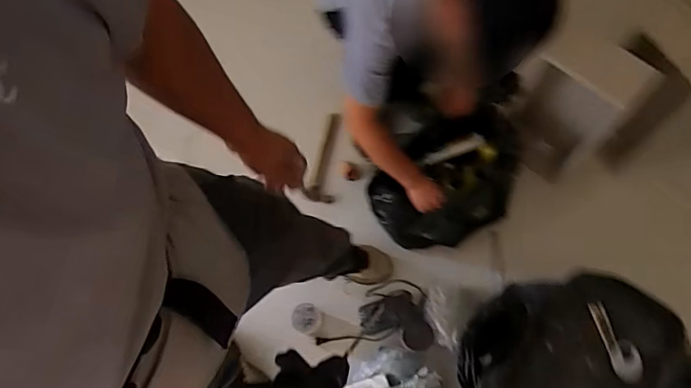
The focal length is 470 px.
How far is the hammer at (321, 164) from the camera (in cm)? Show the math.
Edge pixels: (331, 113), (324, 203)
Physical span across the view ≈ 30.6 cm
Span in the image = √((331 − 324)² + (203 − 113)²) = 90 px
Distance from the camera = focal length × physical span / span in the image = 470 × 30.6 / 90 = 159.8 cm
